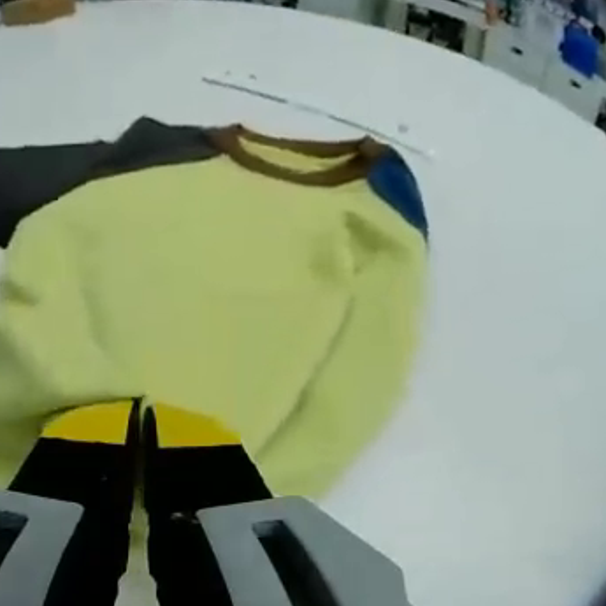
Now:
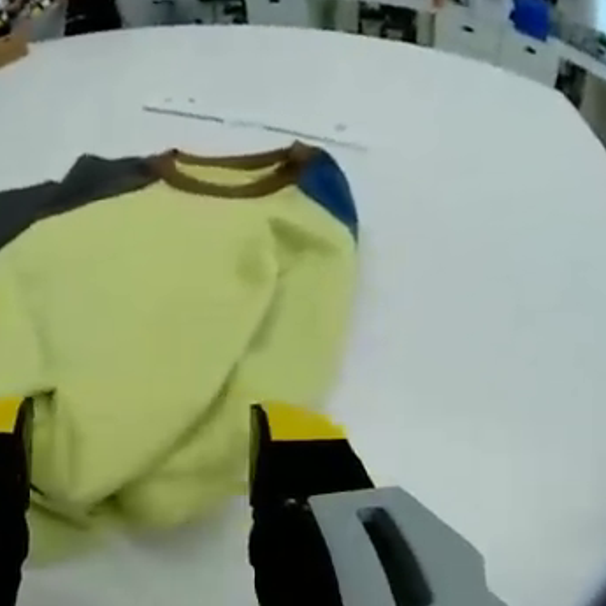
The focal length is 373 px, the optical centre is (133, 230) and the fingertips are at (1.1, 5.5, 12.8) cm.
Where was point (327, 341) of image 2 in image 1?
[401, 354]
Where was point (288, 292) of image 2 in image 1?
[361, 294]
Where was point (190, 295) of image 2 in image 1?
[263, 286]
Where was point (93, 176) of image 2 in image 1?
[151, 141]
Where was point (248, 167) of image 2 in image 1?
[318, 154]
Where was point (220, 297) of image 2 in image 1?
[291, 291]
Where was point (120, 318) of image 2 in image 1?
[187, 303]
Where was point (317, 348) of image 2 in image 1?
[391, 361]
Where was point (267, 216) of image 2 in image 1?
[340, 209]
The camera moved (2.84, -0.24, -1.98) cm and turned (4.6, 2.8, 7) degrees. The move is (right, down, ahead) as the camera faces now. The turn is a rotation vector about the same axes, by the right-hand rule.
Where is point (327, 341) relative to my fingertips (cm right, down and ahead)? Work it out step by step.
In image 1: (401, 354)
Lens distortion: too large to triangulate
Depth ≈ 15.2 cm
Right of the camera ≈ 9.1 cm
Down from the camera ≈ 5.2 cm
From the fingertips = (right, down, depth) − fingertips = (9.1, 5.2, 15.2) − (1.1, 5.5, 12.8) = (8.0, -0.3, 2.4) cm
Between the fingers? no
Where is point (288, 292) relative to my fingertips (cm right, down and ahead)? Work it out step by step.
In image 1: (361, 294)
Lens distortion: too large to triangulate
Depth ≈ 17.9 cm
Right of the camera ≈ 8.0 cm
Down from the camera ≈ 3.2 cm
From the fingertips = (right, down, depth) − fingertips = (8.0, 3.2, 17.9) − (1.1, 5.5, 12.8) = (6.9, -2.3, 5.1) cm
Between the fingers? no
